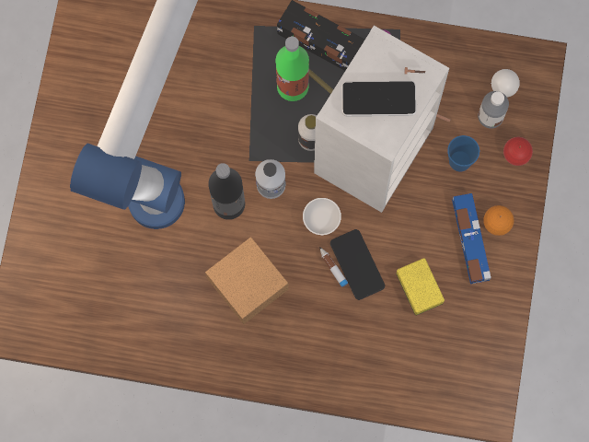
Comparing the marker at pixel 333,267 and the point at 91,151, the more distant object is the marker at pixel 333,267.
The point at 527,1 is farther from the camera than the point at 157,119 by 0.9m.
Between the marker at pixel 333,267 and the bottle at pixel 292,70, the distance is 0.5m.
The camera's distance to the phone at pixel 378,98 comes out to 3.3m.
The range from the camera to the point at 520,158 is 3.7m.
